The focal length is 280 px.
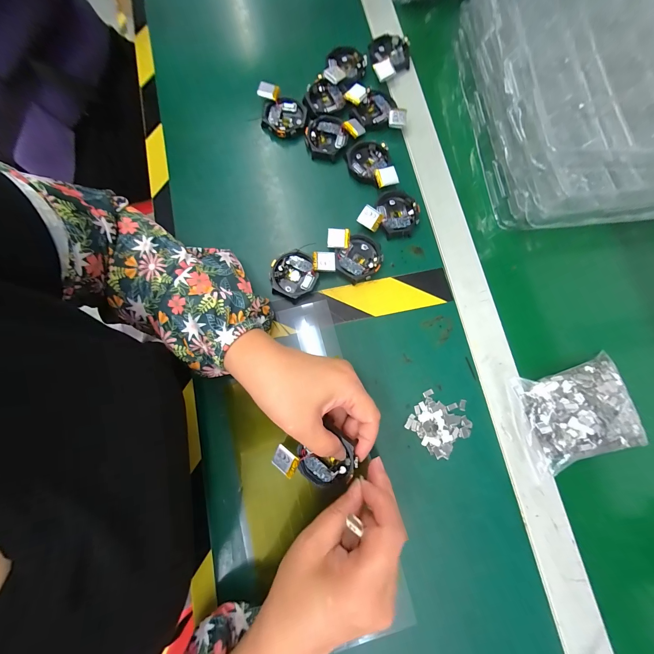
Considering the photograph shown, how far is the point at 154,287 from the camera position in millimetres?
226

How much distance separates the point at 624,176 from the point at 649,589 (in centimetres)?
51.3

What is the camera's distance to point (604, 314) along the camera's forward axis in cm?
52.7

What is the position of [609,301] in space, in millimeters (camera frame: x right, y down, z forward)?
(518, -46, 520)

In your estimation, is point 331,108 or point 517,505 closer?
point 517,505

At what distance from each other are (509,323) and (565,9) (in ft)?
1.513

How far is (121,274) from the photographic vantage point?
0.751 feet

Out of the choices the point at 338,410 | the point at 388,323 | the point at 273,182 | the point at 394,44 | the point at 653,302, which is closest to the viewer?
the point at 338,410

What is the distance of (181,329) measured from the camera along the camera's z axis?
0.709 ft

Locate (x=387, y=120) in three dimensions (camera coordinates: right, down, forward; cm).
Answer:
(7.4, -25.0, 34.3)

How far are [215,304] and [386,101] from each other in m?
0.340

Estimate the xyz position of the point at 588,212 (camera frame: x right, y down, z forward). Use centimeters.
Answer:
(27.4, -11.9, 29.7)

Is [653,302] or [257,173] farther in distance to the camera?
[653,302]

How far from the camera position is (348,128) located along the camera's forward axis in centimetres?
33.6

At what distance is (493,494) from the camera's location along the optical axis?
0.892ft

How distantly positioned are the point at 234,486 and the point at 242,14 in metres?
0.647

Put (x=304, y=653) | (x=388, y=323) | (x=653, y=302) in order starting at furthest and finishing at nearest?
(x=653, y=302) → (x=388, y=323) → (x=304, y=653)

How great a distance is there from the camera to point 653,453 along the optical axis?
469 mm

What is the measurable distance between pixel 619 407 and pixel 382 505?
0.250m

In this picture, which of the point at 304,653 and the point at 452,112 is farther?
the point at 452,112

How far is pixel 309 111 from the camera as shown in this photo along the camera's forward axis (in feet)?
1.133

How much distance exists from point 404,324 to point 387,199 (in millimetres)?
147

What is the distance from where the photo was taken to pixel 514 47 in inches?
11.64
